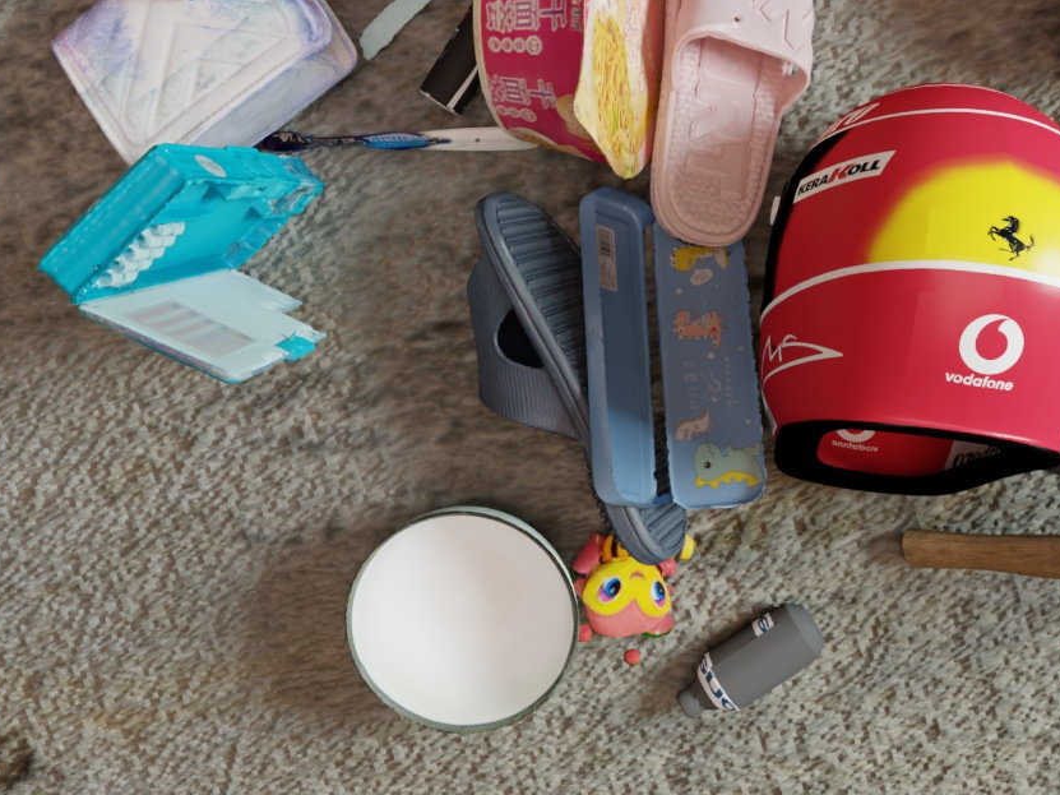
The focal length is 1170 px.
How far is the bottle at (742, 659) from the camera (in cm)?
82.5
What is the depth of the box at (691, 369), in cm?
75.6
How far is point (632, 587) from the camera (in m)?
0.792
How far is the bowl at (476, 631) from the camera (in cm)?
80.0
